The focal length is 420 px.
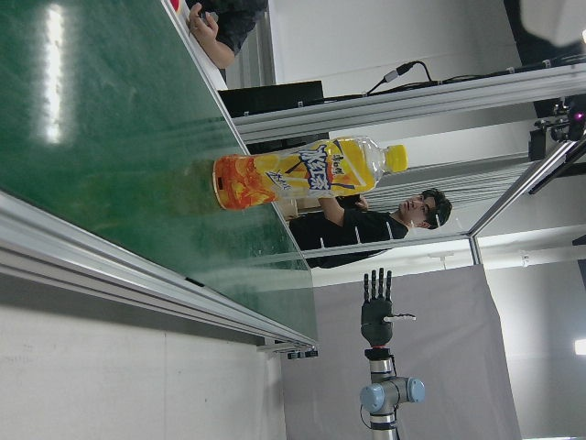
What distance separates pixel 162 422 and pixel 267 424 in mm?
834

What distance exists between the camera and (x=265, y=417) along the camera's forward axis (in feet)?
4.76

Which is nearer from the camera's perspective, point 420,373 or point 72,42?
point 72,42

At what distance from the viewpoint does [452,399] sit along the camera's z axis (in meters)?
1.69

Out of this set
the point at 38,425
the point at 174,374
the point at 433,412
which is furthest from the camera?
the point at 433,412

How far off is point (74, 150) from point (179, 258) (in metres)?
0.14

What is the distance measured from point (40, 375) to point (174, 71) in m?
0.35

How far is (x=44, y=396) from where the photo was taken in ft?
1.49

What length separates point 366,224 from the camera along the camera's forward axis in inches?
84.30

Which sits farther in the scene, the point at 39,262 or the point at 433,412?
the point at 433,412

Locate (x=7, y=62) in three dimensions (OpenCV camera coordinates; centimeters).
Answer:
(-12.8, -7.0, 18.8)

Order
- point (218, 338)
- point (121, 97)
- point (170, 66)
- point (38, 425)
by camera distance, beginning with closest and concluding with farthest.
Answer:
point (121, 97) → point (170, 66) → point (38, 425) → point (218, 338)

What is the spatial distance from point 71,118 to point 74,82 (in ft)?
0.08

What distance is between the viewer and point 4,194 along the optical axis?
0.590ft

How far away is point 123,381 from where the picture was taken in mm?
610

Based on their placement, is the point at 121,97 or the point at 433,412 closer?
the point at 121,97

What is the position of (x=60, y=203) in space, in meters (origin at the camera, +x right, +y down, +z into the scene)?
(-0.118, -0.009, 0.213)

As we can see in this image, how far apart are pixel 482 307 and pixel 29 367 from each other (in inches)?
67.45

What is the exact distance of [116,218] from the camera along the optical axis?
10.38 inches

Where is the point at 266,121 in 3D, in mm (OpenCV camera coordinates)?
(-55, -197, 845)

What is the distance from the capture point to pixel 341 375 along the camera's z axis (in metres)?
1.79

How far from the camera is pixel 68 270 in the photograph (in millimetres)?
228

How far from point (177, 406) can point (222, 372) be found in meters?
0.28
